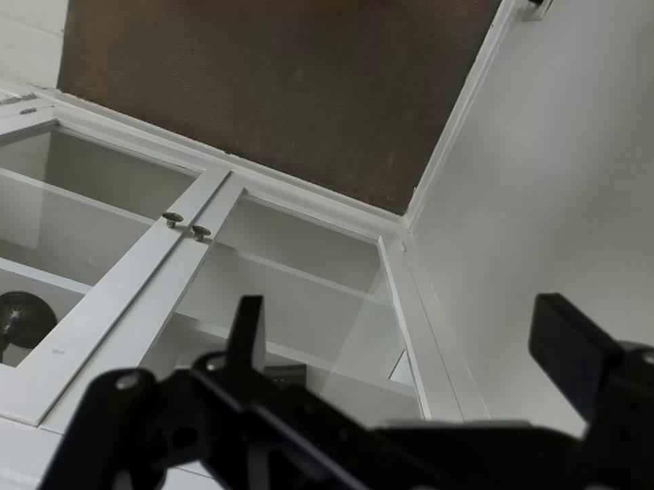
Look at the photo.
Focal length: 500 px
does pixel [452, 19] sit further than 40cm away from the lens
yes
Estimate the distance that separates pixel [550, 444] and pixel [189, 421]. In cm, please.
7.4cm
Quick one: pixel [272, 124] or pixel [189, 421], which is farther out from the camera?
pixel [272, 124]
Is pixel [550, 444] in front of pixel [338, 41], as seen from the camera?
yes
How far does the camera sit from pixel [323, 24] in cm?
78.2cm
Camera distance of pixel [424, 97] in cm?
82.0cm
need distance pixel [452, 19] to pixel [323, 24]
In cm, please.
19.8cm
